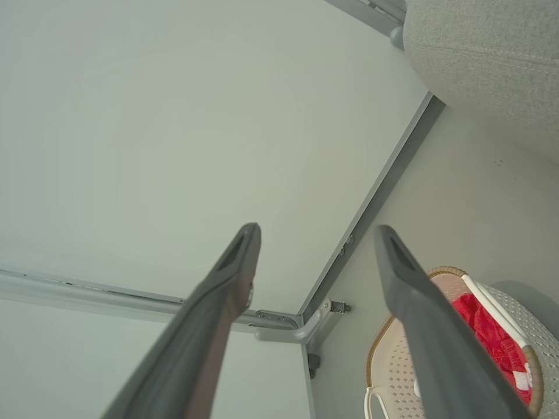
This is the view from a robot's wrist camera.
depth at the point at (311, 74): 65.2 cm
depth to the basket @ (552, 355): 28.8 cm
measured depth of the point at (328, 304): 89.3 cm
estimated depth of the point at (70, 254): 88.3 cm
